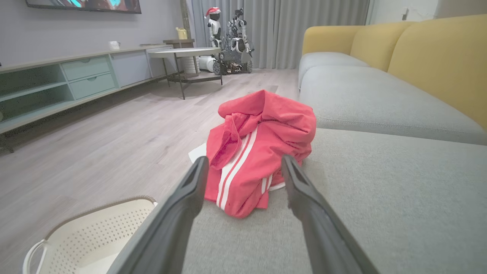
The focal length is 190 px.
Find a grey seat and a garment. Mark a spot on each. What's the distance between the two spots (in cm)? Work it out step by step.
Grey seat: at (360, 100), depth ≈ 66.9 cm
Garment: at (266, 130), depth ≈ 29.0 cm
Gap across the image ≈ 41.6 cm
Depth gap = 66.9 - 29.0 = 37.9 cm
Total distance = √(gap across the image² + depth gap²) = √(41.6² + 37.9²) = 56.3 cm
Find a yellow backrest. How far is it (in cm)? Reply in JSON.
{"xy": [438, 60], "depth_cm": 82.0}
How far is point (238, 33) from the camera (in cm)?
305.7
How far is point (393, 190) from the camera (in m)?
0.27
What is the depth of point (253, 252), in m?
0.21
